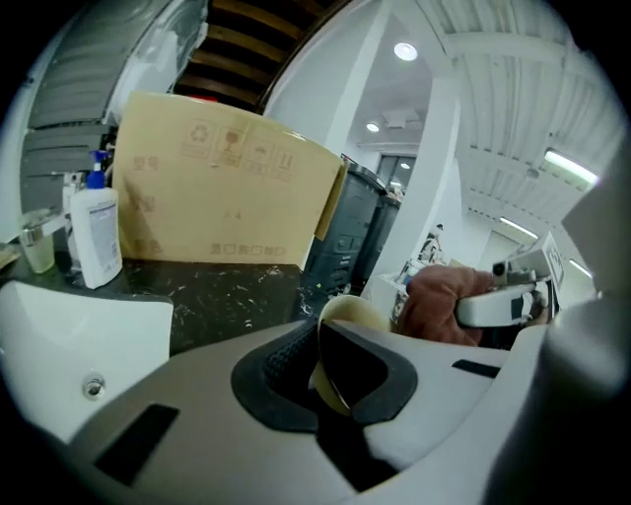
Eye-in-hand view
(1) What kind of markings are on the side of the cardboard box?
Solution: It has printed handling symbols and some faint lettering.
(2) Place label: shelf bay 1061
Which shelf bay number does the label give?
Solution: The label gives shelf bay 1061.
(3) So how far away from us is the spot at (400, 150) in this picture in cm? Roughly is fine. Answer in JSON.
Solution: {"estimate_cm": 493}
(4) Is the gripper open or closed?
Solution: The gripper looks partly closed, with its jaws around a pale, rounded object.
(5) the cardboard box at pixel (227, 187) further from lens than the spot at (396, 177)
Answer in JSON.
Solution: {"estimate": false}
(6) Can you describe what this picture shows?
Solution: A gripper's view of a dark counter with a white sink, a pump bottle and a large cardboard box, with dark bins and a reddish-brown cloth beyond in a white-walled room.
